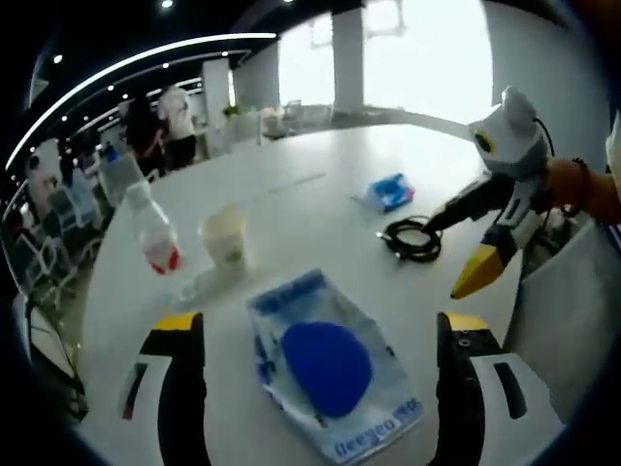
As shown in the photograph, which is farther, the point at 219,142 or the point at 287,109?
the point at 287,109

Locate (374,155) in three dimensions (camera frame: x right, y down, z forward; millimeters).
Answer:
(215, -279, 746)

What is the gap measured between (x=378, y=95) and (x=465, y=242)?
2550mm

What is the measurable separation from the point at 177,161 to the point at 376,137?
89.80 inches

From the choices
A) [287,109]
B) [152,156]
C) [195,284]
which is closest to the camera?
[195,284]

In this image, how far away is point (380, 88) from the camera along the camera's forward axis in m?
2.08

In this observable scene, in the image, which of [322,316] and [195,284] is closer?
[322,316]

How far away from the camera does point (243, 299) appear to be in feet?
0.82

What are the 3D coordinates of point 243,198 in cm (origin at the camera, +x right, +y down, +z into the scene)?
(-19.0, -7.3, 49.0)

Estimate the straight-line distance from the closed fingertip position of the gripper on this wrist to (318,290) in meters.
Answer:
0.11

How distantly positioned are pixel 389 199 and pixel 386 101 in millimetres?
2366

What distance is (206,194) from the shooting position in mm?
528

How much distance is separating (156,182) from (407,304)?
1035mm

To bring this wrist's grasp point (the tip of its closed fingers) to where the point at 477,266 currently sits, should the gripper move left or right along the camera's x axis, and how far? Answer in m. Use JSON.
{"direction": "right", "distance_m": 0.109}

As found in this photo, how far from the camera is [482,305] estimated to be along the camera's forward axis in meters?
0.21

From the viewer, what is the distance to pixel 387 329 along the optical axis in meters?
0.21

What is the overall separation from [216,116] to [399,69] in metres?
4.26

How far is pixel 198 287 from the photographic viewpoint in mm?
262

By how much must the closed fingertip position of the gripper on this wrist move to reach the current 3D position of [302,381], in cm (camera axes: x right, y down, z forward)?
(-1.3, 9.5, 3.1)

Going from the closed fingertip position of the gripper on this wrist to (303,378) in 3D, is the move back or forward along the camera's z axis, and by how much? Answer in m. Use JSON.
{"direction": "forward", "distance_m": 0.034}

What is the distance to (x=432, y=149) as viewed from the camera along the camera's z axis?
89.1cm

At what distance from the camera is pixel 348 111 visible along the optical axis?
2338mm

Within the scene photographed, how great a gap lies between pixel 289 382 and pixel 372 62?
298.5 cm

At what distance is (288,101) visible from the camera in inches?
101.50

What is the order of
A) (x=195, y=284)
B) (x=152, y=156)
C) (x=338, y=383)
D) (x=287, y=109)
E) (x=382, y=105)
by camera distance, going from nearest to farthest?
(x=338, y=383)
(x=195, y=284)
(x=152, y=156)
(x=382, y=105)
(x=287, y=109)

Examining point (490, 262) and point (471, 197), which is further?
point (471, 197)

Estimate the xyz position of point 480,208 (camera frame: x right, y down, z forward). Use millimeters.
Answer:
(188, -23, 184)
